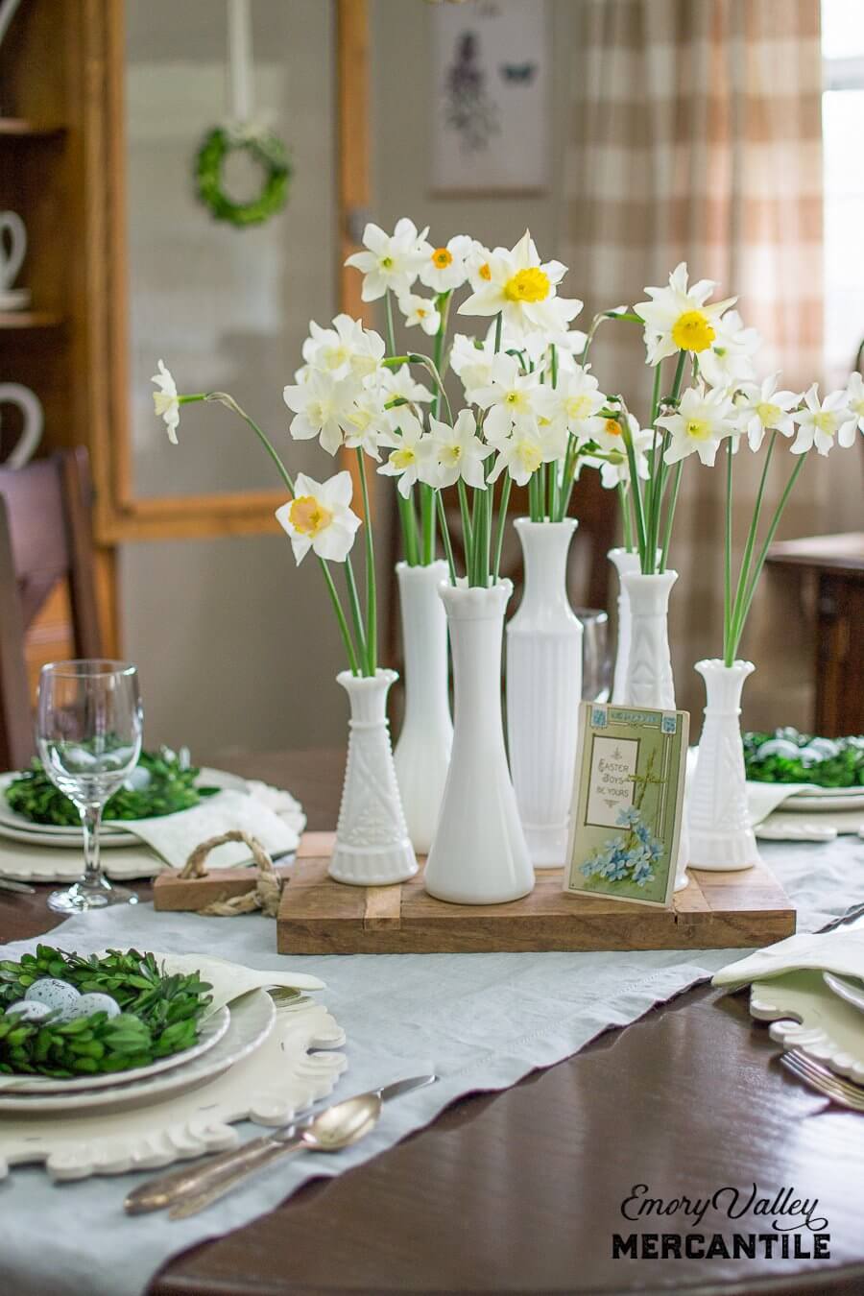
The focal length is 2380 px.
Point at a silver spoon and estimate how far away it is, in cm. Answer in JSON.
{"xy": [308, 1140], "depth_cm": 137.7}
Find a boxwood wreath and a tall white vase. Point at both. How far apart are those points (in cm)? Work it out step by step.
Boxwood wreath: at (259, 155), depth ≈ 375.0 cm
Tall white vase: at (543, 691), depth ≈ 176.1 cm
Offset in the image plane ≈ 88.3 cm
Depth offset = 375.0 - 176.1 = 198.9 cm
Total distance = √(offset in the image plane² + depth offset²) = √(88.3² + 198.9²) = 217.6 cm
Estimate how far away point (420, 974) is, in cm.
163.1
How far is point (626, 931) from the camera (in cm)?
168.2
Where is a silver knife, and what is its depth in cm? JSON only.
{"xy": [242, 1159], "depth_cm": 135.5}
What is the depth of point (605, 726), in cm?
170.0
